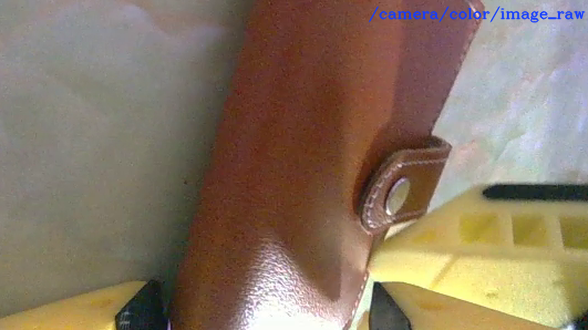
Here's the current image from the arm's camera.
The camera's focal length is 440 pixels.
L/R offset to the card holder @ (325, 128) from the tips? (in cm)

right by 1.1 cm

